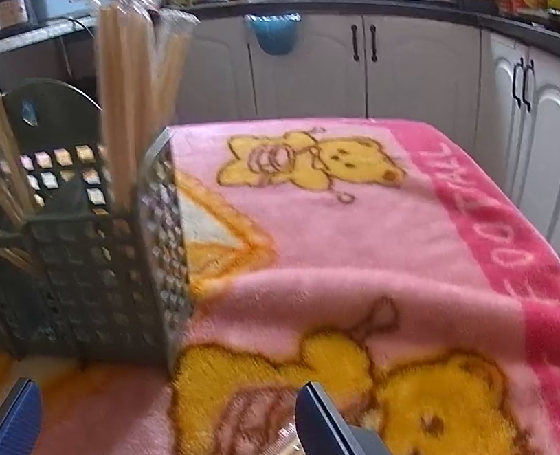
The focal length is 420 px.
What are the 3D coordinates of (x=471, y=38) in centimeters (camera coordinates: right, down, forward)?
(67.7, -63.3, 121.9)

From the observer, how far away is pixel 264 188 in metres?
0.427

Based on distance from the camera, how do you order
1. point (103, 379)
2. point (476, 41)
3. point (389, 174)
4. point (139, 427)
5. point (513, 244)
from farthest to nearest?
point (476, 41) → point (389, 174) → point (513, 244) → point (103, 379) → point (139, 427)

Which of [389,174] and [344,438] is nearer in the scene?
[344,438]

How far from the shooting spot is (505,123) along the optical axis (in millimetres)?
1074

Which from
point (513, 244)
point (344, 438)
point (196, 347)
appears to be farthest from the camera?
point (513, 244)

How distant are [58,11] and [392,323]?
1.365 metres

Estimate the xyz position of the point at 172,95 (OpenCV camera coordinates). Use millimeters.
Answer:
(-56, -74, 220)

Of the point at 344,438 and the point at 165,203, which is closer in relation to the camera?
the point at 344,438

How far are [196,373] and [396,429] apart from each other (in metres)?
0.116

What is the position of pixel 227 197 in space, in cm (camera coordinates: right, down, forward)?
(-5.0, -2.9, 41.2)

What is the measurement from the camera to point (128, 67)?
0.144m

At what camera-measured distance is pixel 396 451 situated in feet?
0.603

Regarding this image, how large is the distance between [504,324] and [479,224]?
0.142 metres

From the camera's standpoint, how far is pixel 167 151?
8.69 inches

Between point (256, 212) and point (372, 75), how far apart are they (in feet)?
3.846

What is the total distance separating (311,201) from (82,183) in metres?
0.222

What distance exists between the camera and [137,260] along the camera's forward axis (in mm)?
189

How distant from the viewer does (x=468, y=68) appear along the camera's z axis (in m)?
1.272

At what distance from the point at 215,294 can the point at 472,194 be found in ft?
0.932

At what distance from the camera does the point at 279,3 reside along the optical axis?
51.50 inches

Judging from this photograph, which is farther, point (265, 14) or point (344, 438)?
point (265, 14)

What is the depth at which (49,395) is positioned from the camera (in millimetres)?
205
